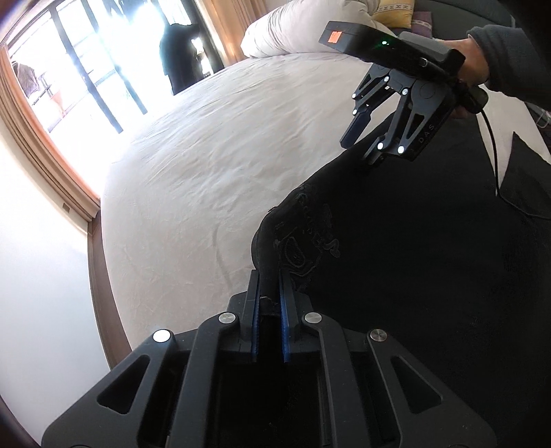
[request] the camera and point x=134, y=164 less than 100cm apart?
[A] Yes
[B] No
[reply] [A]
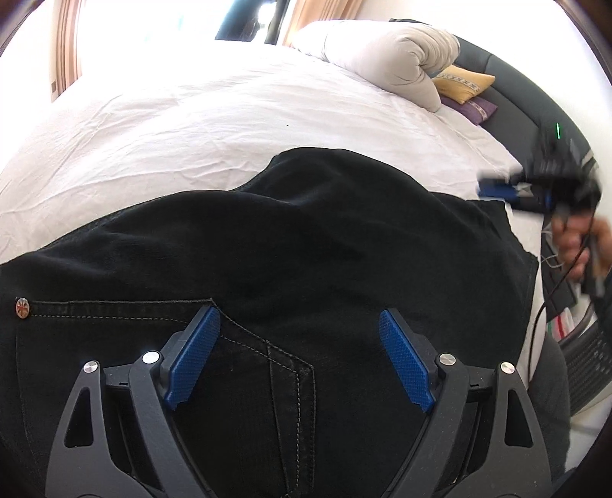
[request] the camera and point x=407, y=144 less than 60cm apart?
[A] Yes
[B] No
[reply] [A]
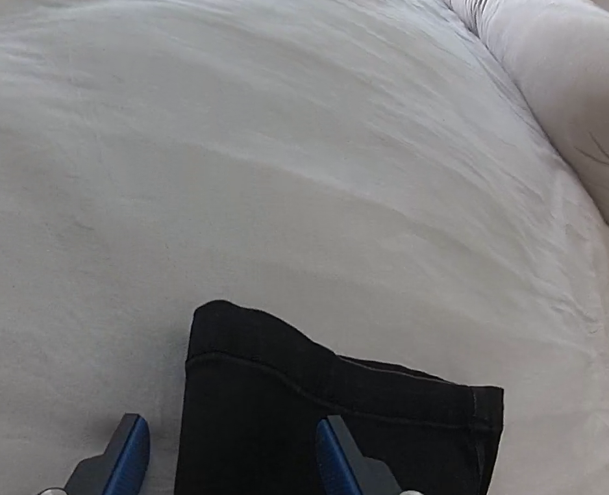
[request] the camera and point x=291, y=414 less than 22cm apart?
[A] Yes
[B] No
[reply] [A]
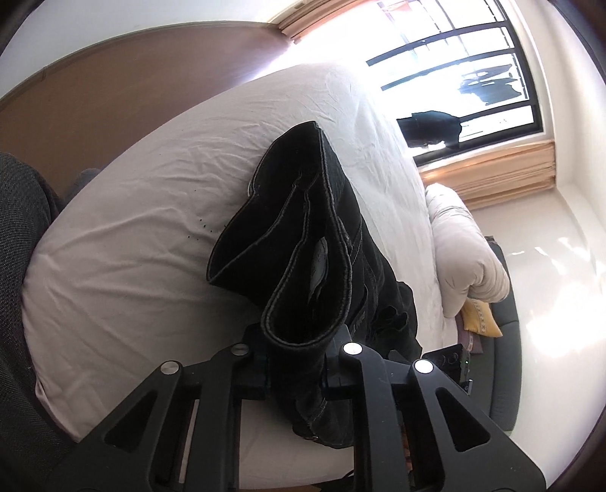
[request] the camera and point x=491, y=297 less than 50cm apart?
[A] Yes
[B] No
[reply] [B]
